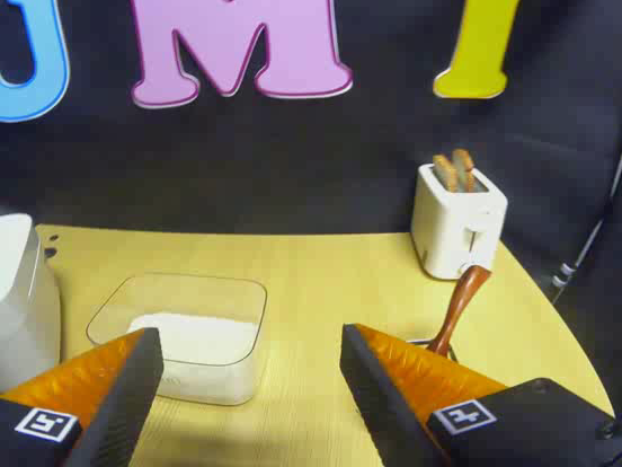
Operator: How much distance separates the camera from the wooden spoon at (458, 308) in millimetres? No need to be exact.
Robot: about 354 millimeters
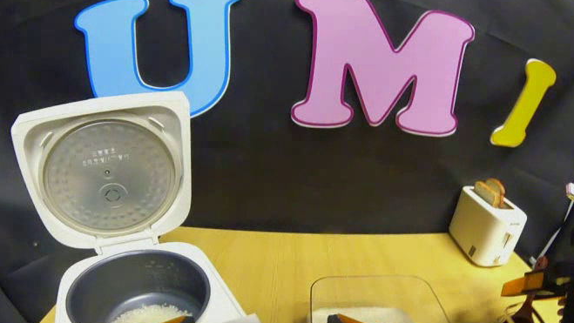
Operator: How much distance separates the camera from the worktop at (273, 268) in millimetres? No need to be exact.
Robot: about 554 millimeters
